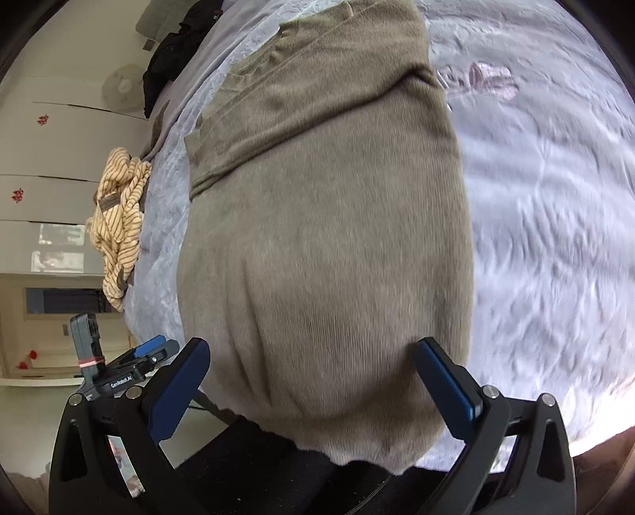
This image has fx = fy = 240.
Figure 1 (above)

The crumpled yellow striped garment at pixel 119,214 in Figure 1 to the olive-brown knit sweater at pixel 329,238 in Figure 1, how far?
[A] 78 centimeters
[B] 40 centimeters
[A] 78 centimeters
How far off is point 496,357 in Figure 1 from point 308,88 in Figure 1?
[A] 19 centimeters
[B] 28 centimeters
[B] 28 centimeters
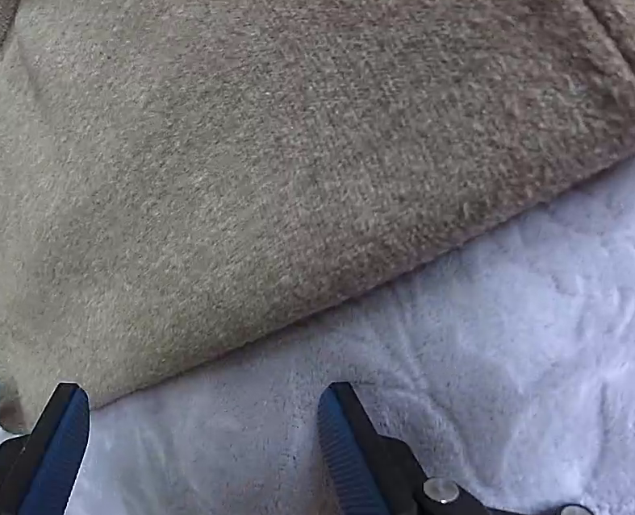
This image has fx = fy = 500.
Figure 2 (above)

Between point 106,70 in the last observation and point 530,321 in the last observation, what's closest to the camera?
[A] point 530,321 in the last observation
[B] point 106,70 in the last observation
[A] point 530,321 in the last observation
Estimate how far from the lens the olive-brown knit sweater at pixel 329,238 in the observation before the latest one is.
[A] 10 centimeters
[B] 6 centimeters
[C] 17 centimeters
[C] 17 centimeters
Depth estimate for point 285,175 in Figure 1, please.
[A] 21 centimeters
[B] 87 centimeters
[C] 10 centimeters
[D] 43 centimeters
[A] 21 centimeters
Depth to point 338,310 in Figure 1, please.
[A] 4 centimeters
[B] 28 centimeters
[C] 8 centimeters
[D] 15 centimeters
[D] 15 centimeters
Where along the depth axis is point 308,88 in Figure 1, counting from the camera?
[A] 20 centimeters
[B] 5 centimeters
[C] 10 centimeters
[A] 20 centimeters
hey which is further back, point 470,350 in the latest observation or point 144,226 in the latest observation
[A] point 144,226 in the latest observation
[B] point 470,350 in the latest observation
[A] point 144,226 in the latest observation
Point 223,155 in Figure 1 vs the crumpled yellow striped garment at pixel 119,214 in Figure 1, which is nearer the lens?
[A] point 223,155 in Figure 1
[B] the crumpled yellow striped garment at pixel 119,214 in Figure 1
[A] point 223,155 in Figure 1
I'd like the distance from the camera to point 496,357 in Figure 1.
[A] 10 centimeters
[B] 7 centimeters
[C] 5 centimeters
[A] 10 centimeters
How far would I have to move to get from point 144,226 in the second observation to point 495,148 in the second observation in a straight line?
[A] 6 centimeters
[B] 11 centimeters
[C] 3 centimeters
[B] 11 centimeters
